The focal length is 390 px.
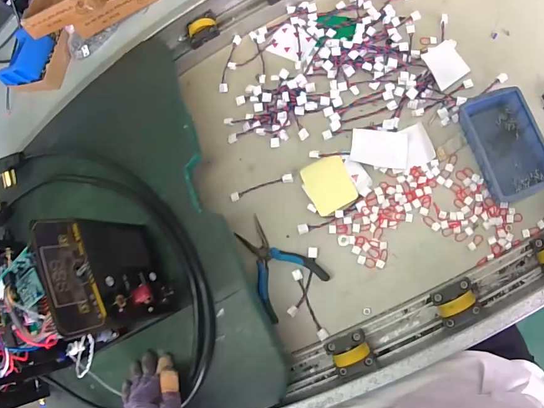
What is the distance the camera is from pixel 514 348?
17.31 inches

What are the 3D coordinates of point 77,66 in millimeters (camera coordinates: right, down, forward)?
(-414, -267, 675)

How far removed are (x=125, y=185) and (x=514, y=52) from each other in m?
0.63

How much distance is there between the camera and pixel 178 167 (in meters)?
0.53

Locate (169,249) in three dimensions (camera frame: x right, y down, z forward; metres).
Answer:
(-0.144, 0.061, 0.515)

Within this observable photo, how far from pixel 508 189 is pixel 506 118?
10.3cm

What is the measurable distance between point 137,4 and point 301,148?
1.369 feet

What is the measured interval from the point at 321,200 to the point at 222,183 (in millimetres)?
162

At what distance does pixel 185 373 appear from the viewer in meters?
0.49

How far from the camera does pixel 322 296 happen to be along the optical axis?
52.5cm

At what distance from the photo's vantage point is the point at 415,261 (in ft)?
1.59

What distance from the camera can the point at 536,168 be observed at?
0.43m

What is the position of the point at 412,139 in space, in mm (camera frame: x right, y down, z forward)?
(191, -90, 498)

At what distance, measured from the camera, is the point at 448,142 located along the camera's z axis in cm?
48.7

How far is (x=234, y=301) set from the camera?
1.593 feet

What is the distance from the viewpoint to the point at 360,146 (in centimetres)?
52.6
